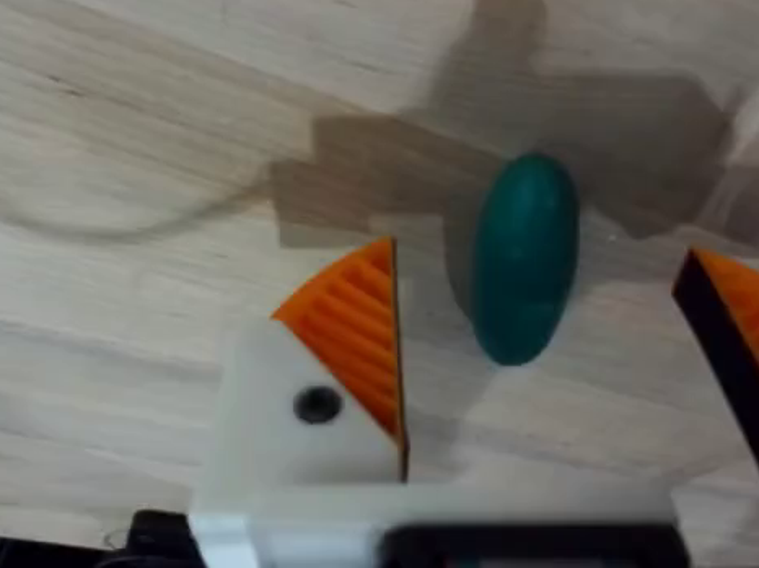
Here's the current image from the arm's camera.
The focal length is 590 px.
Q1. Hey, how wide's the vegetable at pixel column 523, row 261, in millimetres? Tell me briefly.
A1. The true width of the vegetable at pixel column 523, row 261 is 30 mm.

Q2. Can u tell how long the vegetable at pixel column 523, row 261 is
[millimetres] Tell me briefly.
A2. At full length, the vegetable at pixel column 523, row 261 measures close to 69 mm.

